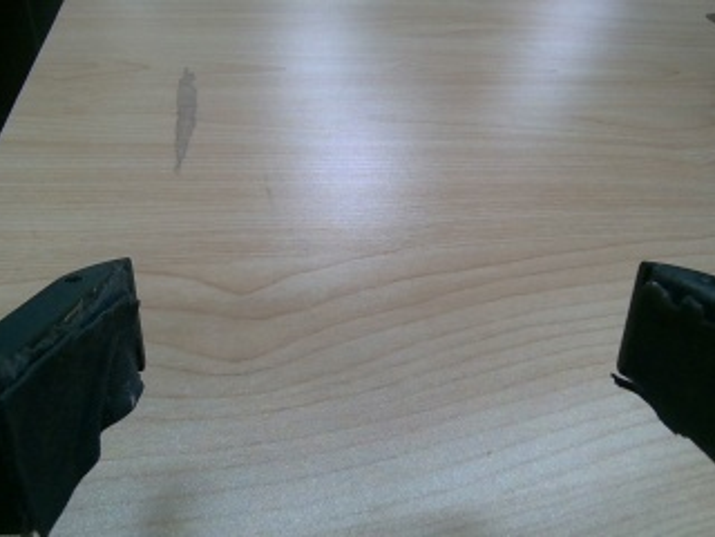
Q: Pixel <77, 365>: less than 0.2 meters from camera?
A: yes
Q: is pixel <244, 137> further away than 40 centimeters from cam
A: no
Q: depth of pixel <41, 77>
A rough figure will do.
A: 0.23 meters
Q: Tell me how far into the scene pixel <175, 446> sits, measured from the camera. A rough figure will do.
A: 0.12 meters
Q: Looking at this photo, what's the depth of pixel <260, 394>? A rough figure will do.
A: 0.13 meters
